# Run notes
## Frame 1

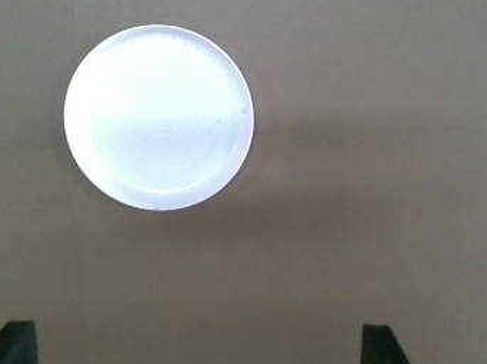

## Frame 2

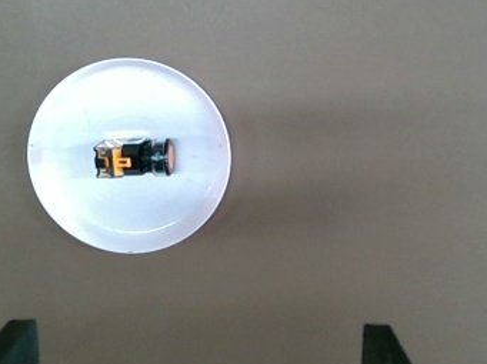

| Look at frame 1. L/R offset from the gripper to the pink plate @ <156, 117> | Left 7 cm |
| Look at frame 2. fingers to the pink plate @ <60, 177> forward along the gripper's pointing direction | 36 cm |
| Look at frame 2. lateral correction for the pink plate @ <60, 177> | Left |
